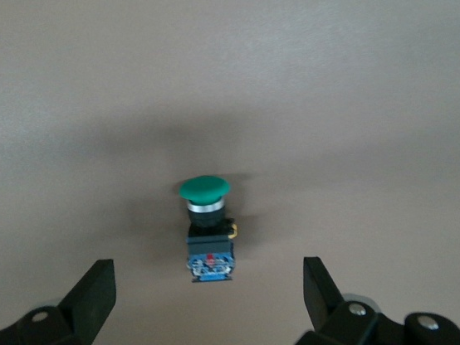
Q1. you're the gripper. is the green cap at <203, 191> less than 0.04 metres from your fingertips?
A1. no

